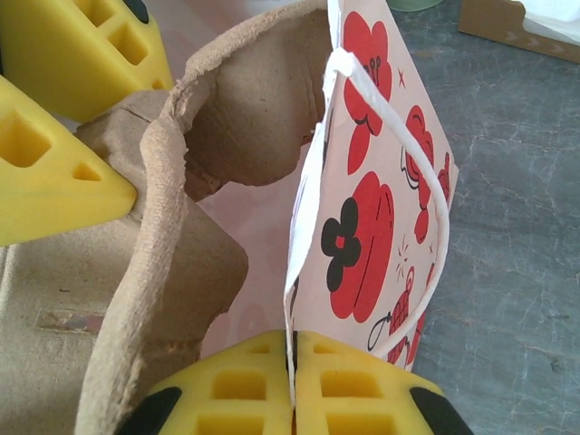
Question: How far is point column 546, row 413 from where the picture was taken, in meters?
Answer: 0.270 meters

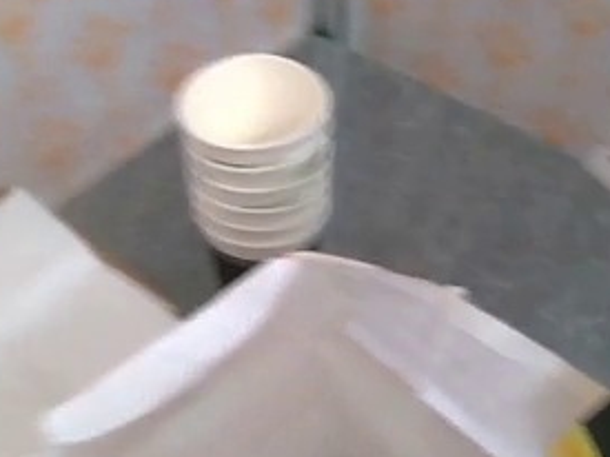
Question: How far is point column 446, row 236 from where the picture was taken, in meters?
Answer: 0.707 meters

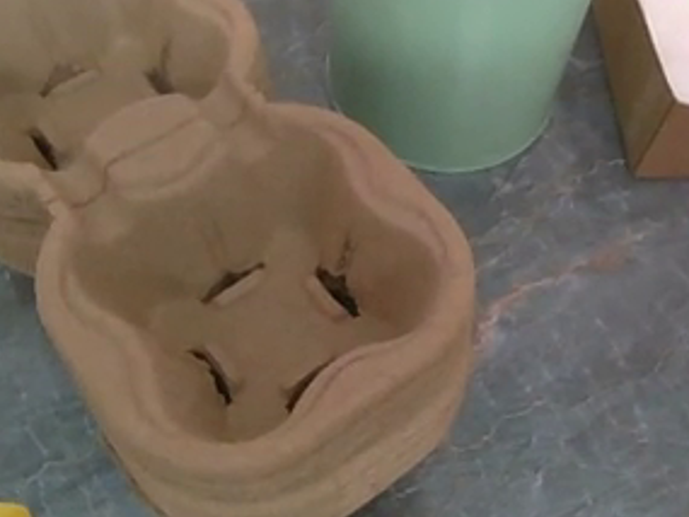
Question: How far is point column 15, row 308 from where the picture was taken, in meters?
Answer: 0.380 meters

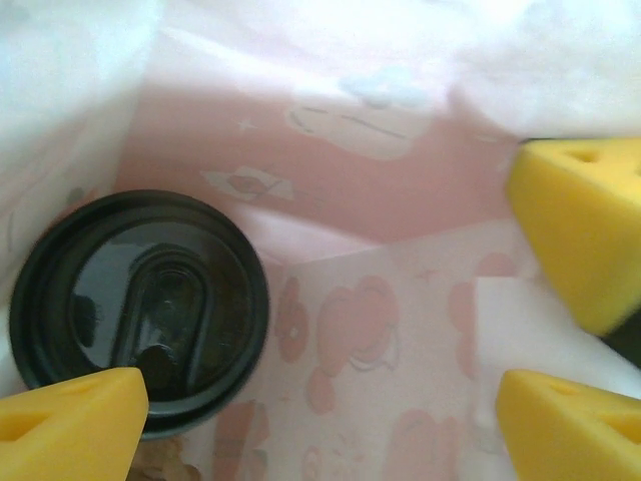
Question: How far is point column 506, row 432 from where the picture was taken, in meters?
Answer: 0.091 meters

